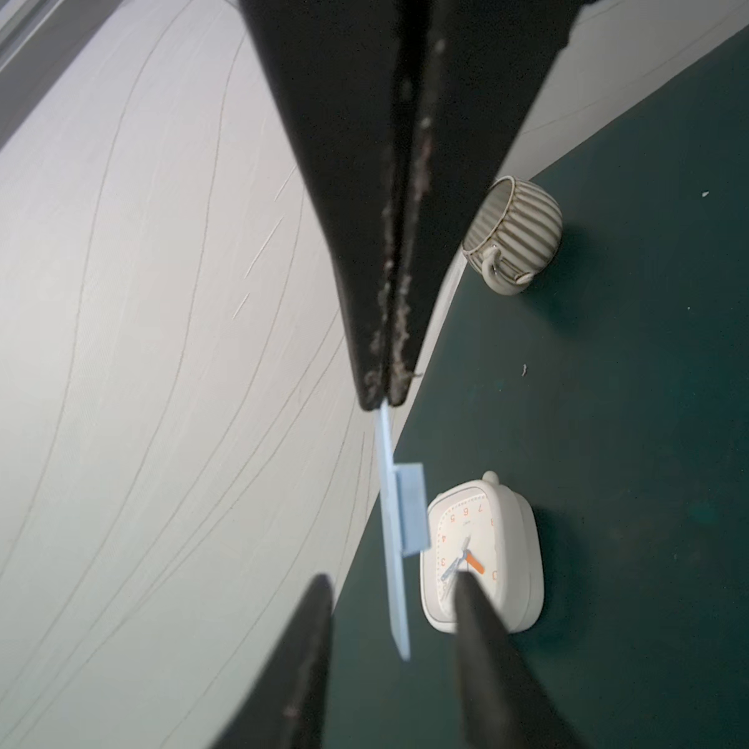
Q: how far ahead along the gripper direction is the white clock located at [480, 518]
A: 149 mm
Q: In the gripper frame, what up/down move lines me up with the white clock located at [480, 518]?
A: down: 132 mm
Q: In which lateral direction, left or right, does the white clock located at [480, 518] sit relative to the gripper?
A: right
